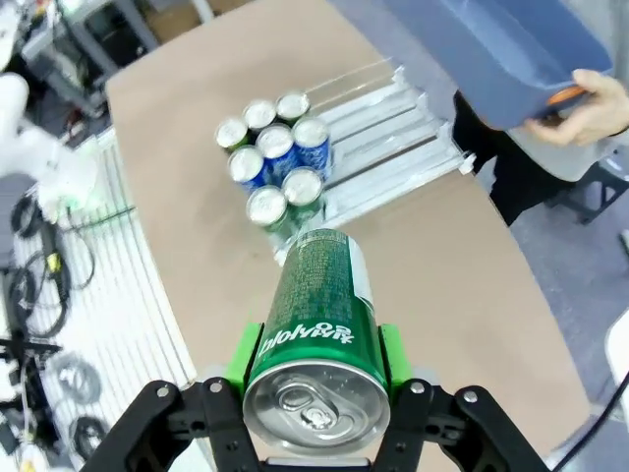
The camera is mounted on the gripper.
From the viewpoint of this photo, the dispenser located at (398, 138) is 60.9 cm away.
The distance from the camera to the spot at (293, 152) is 49.0 cm.
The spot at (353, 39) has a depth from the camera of 68.5 cm.
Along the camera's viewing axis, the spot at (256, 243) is 59.5 cm out.
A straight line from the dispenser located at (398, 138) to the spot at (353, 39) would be 27.6 cm long.
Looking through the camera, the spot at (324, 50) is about 68.3 cm away.
